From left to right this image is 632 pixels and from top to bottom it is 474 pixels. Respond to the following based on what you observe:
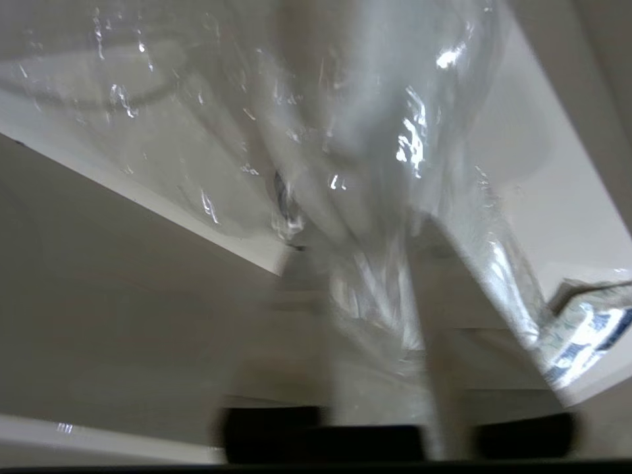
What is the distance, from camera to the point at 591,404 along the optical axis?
2.356ft

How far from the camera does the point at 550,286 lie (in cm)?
46.8

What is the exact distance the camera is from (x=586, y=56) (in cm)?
28.8

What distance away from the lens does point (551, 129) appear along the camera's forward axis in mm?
328

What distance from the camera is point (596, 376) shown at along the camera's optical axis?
2.216 feet

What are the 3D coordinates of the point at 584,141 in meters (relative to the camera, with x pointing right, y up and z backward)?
(0.220, 0.078, -0.343)

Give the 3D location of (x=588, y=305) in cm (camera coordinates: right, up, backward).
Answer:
(29.5, -7.5, -45.1)

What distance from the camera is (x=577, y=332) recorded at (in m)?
0.46

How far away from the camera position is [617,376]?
69.8 cm

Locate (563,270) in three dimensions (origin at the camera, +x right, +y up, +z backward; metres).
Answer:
(0.272, -0.037, -0.461)

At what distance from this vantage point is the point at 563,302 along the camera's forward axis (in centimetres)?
46.8

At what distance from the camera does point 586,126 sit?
33.3 centimetres
